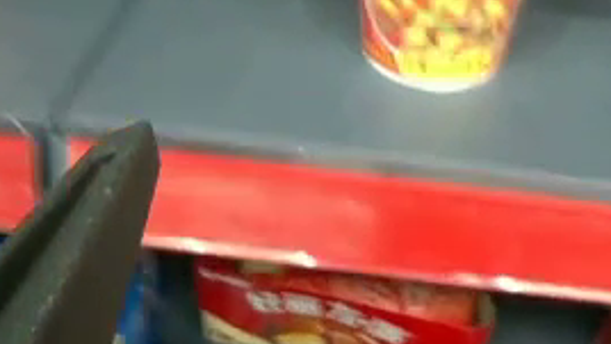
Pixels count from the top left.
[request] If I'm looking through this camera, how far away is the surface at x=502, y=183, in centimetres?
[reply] 28.4 centimetres
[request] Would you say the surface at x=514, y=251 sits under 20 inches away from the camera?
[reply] Yes
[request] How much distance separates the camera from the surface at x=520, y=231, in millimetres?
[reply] 285 millimetres
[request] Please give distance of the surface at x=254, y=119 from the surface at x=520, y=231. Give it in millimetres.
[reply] 116 millimetres
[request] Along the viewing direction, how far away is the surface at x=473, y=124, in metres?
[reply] 0.305 metres
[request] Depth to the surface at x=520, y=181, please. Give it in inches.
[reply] 11.1 inches
